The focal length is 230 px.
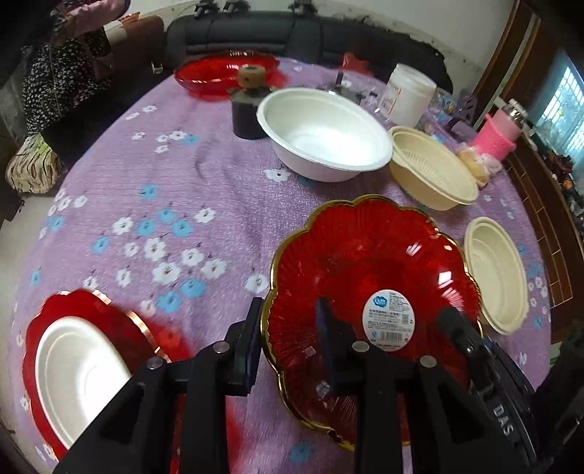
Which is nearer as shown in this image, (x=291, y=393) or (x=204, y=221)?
(x=291, y=393)

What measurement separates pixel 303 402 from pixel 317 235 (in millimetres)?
98

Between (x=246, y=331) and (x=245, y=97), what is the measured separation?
0.26m

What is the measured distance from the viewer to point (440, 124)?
388 millimetres

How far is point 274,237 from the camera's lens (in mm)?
206

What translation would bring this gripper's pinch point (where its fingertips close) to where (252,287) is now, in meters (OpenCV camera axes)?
(-0.032, 0.000, 0.052)

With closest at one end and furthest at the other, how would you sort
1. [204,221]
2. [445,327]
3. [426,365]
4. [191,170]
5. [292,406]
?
[426,365] → [292,406] → [445,327] → [204,221] → [191,170]

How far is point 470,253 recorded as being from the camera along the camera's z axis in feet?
0.57

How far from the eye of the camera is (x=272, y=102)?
21.4 cm

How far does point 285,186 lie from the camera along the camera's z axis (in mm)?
233

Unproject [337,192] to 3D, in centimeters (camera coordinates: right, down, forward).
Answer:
(5.0, -5.8, 23.7)

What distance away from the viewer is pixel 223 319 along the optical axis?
0.550 ft

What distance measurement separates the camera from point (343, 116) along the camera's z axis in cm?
24.6

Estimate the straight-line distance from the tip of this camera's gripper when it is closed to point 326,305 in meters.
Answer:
0.03

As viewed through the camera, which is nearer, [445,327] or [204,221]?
[445,327]

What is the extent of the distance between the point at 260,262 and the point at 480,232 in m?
0.27

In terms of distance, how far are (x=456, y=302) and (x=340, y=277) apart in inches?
4.03

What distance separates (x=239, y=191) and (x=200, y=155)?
0.265 ft

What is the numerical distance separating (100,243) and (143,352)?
5.92 inches

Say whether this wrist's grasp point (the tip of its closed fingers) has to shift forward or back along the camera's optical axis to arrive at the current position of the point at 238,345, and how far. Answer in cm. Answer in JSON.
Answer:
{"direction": "back", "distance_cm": 4.7}

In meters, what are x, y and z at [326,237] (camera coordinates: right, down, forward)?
(0.023, -0.005, 0.145)

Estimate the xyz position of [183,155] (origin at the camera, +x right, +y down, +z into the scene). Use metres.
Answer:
(-0.134, -0.111, 0.239)

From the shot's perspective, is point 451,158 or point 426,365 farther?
point 451,158

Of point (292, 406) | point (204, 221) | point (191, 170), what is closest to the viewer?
point (292, 406)

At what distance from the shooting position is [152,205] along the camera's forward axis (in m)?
0.20

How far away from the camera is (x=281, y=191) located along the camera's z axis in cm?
22.9

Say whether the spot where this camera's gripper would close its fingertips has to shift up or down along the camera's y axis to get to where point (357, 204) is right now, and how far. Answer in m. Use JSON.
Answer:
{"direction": "up", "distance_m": 0.063}
